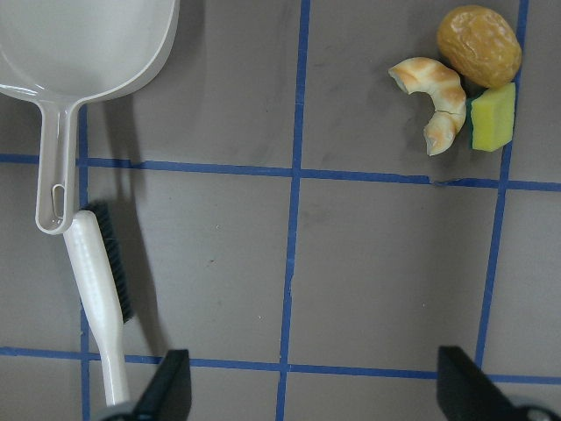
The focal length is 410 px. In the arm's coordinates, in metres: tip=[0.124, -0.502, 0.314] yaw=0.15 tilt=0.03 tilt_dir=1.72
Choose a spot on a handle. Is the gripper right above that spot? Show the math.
Handle: pixel (59, 131)
Where the gripper would land: (295, 240)
Gap right in the picture ≈ -0.227 m
Gap up in the picture ≈ 0.123 m
Picture right, in the arm's axes = (cos(yaw), sin(yaw)) = (cos(0.15), sin(0.15)) = (0.989, 0.149)
Picture up, in the arm's axes = (-sin(yaw), cos(yaw)) = (-0.149, 0.989)
Move = gap right × picture right + gap up × picture up = -0.227 × (0.989, 0.149) + 0.123 × (-0.149, 0.989) = (-0.243, 0.088) m
Goal = tip + move = (0.124, -0.502) + (-0.243, 0.088) = (-0.119, -0.414) m
Distance to move = √((-0.243)² + 0.088²) = 0.258 m
Lined up (within 0.02 m)? 0.258 ≥ 0.02, so no
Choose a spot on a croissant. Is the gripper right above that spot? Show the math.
Croissant: pixel (417, 74)
Where the gripper would land: (295, 240)
Gap right in the picture ≈ 0.131 m
Gap up in the picture ≈ 0.176 m
Picture right, in the arm's axes = (cos(yaw), sin(yaw)) = (cos(0.15), sin(0.15)) = (0.989, 0.149)
Picture up, in the arm's axes = (-sin(yaw), cos(yaw)) = (-0.149, 0.989)
Move = gap right × picture right + gap up × picture up = 0.131 × (0.989, 0.149) + 0.176 × (-0.149, 0.989) = (0.103, 0.194) m
Goal = tip + move = (0.124, -0.502) + (0.103, 0.194) = (0.227, -0.308) m
Distance to move = √(0.103² + 0.194²) = 0.220 m
Lined up (within 0.02 m)? 0.220 ≥ 0.02, so no
